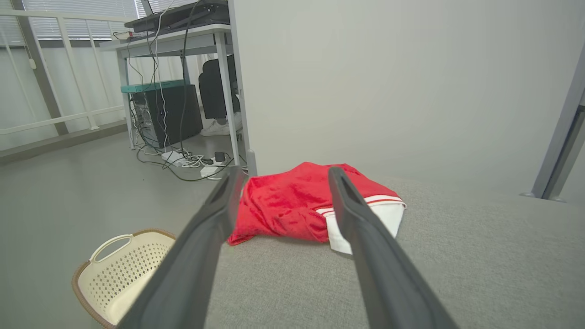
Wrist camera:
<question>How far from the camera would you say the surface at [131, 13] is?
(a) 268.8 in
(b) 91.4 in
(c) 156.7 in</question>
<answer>b</answer>
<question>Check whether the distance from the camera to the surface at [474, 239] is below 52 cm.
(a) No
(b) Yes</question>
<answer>b</answer>
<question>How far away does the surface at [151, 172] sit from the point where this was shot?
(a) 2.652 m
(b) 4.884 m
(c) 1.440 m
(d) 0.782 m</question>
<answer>c</answer>
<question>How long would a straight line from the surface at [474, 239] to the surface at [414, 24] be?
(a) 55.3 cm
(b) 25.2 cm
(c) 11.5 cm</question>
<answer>a</answer>
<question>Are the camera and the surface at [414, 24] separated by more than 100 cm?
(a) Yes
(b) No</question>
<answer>b</answer>
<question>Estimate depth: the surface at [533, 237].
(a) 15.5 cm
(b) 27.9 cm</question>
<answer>b</answer>
